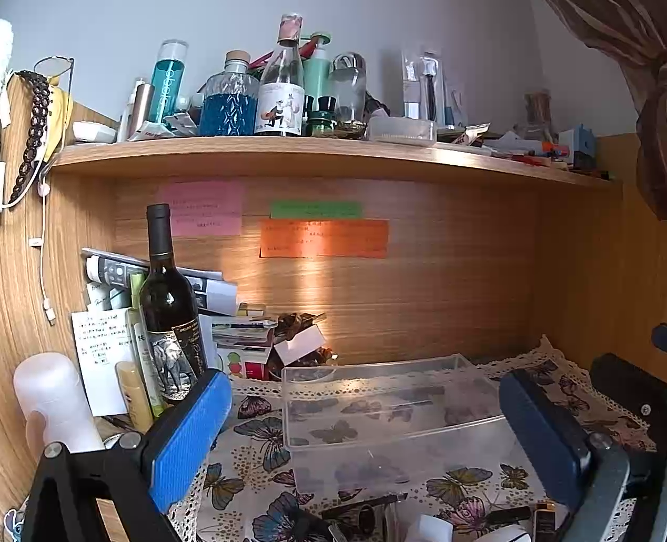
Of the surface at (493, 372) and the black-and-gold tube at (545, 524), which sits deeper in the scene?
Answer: Between the surface at (493, 372) and the black-and-gold tube at (545, 524), the more distant from the lens is the surface at (493, 372).
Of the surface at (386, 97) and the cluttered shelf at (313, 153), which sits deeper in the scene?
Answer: Between the surface at (386, 97) and the cluttered shelf at (313, 153), the more distant from the lens is the surface at (386, 97).
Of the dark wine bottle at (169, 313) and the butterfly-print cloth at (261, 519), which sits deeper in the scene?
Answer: Between the dark wine bottle at (169, 313) and the butterfly-print cloth at (261, 519), the more distant from the lens is the dark wine bottle.
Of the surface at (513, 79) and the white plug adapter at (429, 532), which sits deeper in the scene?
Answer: Between the surface at (513, 79) and the white plug adapter at (429, 532), the more distant from the lens is the surface at (513, 79).
